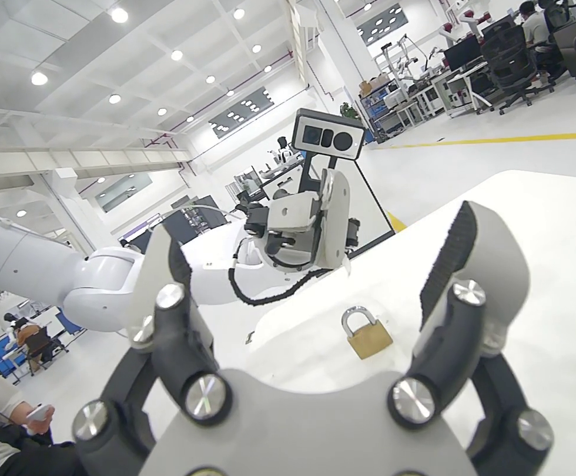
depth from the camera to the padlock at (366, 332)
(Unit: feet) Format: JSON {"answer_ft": 1.1}
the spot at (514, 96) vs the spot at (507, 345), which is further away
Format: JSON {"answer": "spot at (514, 96)"}
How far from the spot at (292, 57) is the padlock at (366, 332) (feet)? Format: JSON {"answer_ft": 21.3}
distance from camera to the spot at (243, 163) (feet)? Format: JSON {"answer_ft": 18.7}
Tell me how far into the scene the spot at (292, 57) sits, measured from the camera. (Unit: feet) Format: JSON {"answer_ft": 18.1}
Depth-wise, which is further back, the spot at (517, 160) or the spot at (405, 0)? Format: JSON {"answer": "spot at (405, 0)"}
